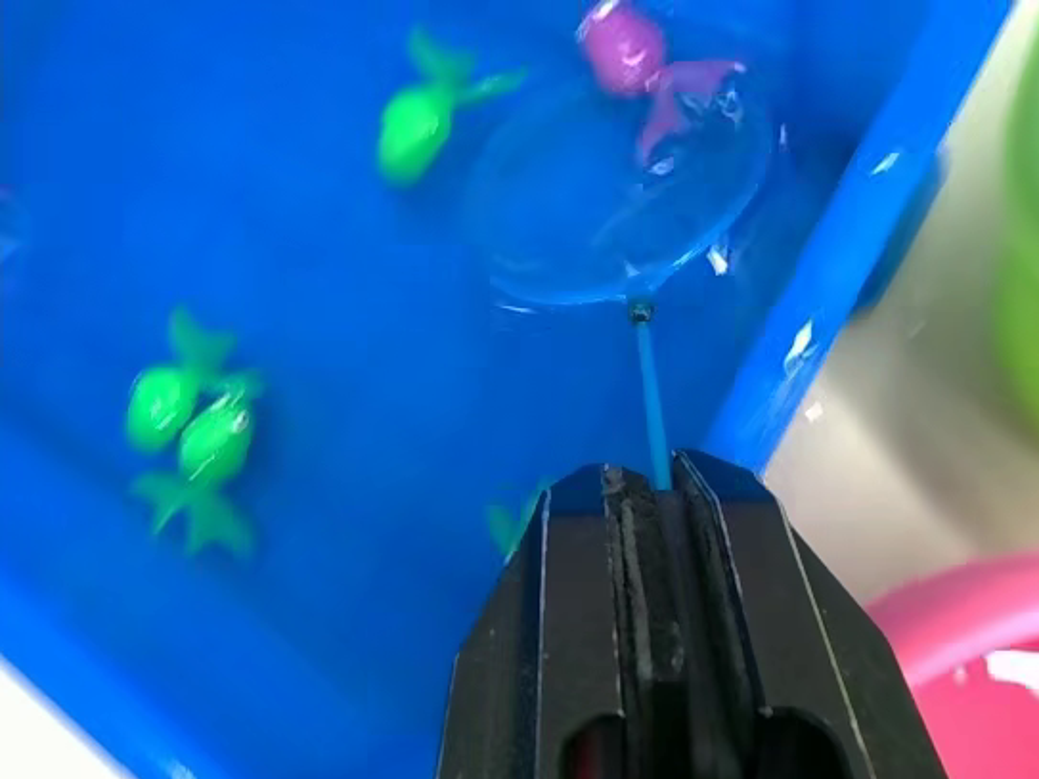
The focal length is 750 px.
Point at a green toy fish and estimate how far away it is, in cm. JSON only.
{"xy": [418, 113], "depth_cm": 17.9}
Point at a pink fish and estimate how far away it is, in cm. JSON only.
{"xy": [622, 43], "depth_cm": 16.8}
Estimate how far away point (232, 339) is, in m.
0.189
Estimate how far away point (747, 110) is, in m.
0.164
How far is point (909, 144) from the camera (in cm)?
10.5
